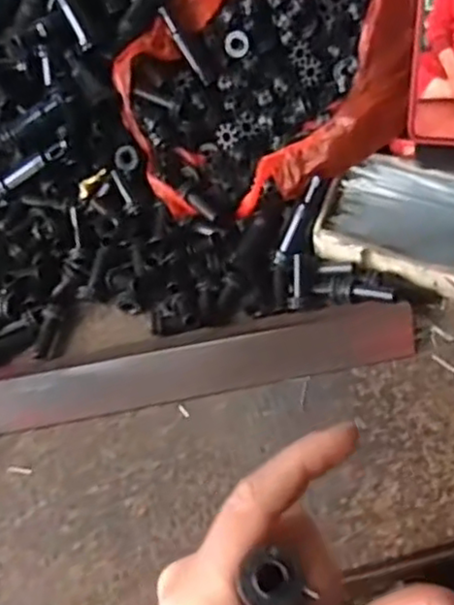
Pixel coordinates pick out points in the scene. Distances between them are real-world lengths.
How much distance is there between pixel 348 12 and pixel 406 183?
0.14m

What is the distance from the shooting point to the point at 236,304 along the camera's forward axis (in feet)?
1.56

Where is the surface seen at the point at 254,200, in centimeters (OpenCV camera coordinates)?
(2.2, -7.5, 49.3)

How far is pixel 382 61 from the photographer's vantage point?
17.86 inches

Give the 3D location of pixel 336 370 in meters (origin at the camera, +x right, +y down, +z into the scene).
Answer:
(0.075, 0.046, 0.446)

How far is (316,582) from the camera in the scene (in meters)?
0.22

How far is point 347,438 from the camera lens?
221mm

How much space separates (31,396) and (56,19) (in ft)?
0.95

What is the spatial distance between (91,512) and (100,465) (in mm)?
29

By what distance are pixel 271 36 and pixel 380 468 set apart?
1.080 ft

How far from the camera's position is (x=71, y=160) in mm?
515

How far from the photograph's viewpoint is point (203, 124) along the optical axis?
1.693ft

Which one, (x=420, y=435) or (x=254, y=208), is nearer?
(x=420, y=435)

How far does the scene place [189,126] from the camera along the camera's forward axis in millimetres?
516

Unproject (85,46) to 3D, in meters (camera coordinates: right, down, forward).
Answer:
(-0.104, -0.194, 0.524)

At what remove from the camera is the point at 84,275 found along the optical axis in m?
0.50

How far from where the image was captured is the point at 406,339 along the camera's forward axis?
1.460 ft

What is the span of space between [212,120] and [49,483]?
28.2 centimetres

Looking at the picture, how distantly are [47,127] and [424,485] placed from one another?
1.209ft
